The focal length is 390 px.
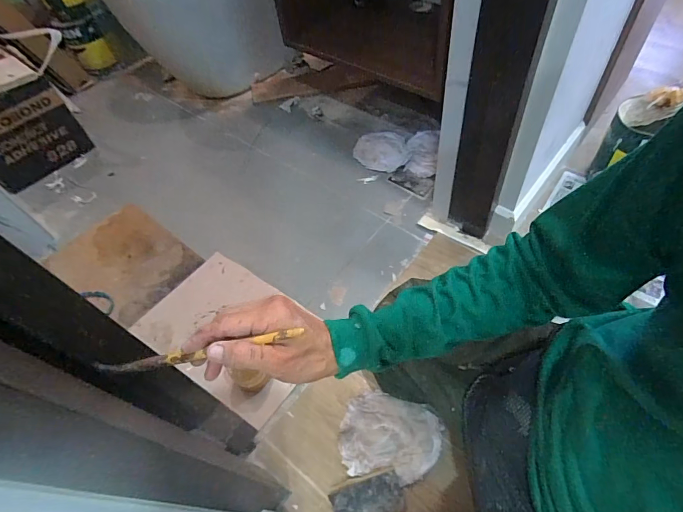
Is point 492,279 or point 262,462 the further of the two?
point 262,462

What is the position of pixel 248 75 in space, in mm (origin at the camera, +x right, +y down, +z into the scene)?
(-330, -649, 1443)

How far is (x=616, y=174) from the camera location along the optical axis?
0.304 metres

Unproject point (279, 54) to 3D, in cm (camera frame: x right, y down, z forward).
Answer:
(-21.0, -69.5, 137.4)

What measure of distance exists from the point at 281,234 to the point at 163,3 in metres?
0.706

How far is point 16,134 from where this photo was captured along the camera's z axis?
45.73 inches

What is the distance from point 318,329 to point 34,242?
41.06 inches

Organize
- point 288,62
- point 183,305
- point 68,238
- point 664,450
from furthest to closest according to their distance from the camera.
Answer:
point 288,62 > point 68,238 > point 183,305 > point 664,450

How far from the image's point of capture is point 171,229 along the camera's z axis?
109.6 centimetres

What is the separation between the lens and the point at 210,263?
39.76 inches

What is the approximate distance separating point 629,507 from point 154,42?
1.519m

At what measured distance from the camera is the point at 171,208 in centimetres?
114.8

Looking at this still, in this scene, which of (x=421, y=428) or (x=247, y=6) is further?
(x=247, y=6)

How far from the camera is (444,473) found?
2.197 feet

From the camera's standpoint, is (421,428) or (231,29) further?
(231,29)

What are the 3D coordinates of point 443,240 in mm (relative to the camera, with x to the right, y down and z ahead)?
(260, -38, 976)

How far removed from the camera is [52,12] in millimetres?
1484

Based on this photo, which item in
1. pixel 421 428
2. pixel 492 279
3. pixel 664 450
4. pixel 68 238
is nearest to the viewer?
pixel 664 450

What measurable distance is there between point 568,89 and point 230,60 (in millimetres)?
1055

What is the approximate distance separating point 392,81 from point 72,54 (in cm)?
123.1

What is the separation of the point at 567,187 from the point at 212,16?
3.650 feet

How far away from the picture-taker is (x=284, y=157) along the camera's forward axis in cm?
124.0

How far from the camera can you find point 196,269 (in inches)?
39.63
